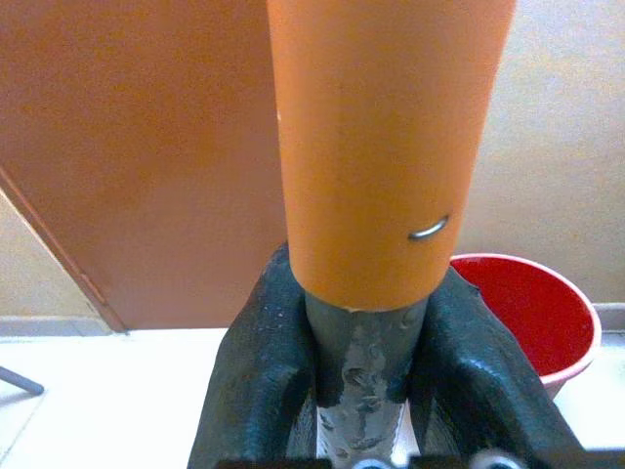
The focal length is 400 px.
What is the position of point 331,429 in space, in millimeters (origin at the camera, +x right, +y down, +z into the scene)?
(3, 40, 81)

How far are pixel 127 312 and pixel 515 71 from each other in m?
0.989

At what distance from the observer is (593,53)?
0.547 m

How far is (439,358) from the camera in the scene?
0.061 m

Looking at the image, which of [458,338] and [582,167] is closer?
[458,338]

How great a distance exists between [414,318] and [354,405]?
0.023m

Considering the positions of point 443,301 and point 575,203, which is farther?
point 575,203

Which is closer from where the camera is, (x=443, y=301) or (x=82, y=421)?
(x=443, y=301)

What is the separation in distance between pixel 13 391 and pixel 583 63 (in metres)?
1.370

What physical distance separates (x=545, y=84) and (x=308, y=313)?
2.148 feet

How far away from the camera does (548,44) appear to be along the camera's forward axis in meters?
0.544

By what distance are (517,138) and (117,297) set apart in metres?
0.938

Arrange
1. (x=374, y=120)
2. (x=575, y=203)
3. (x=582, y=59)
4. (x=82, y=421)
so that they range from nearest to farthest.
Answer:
(x=374, y=120) < (x=582, y=59) < (x=575, y=203) < (x=82, y=421)

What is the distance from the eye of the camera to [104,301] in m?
0.984

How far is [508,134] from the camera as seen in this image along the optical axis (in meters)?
0.630

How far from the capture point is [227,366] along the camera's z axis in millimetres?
59

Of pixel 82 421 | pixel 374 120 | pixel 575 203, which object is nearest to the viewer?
pixel 374 120

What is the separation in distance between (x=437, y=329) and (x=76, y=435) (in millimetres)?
1067

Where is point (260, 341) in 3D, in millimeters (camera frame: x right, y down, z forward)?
(-9, 16, 60)

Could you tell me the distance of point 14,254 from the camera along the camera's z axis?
0.922 meters

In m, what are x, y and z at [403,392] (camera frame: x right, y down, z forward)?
(0.016, 0.030, 0.075)

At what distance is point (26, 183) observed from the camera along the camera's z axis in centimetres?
80.1

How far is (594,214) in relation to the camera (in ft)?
2.331
